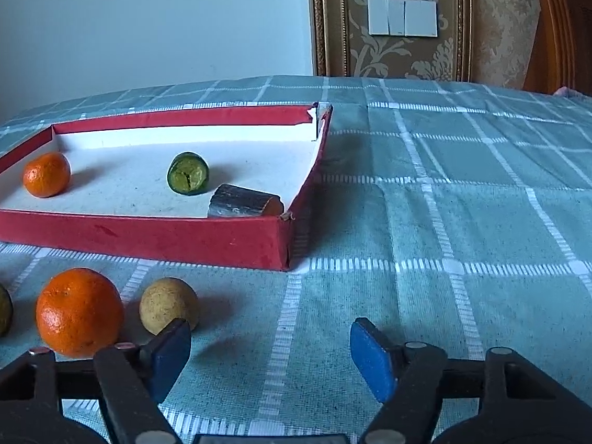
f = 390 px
If you slide a sheet of paper up over the printed photo from its bottom edge, which of the orange at (79,307) or the cut green fruit at (189,170) gets hidden first? Return JSON.
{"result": "the orange"}
A horizontal scan of the image sees the orange at (79,307) before the cut green fruit at (189,170). At which edge, left or right, does the scan finish? Return JSON.
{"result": "right"}
Which way would a fan aimed from the cut green fruit at (189,170) at the orange at (79,307) push the air, right or left as seen by the camera? Return JSON.
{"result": "left"}
A robot ignoring depth compares the image sizes of the cut green fruit at (189,170) and the orange at (79,307). Would it underestimate or overestimate the true size of the cut green fruit at (189,170) relative to the orange at (79,307)? Return JSON.
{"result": "underestimate"}
If the camera fired its flash, would the orange at (79,307) catch more of that light than the cut green fruit at (189,170)? Return JSON.
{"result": "yes"}
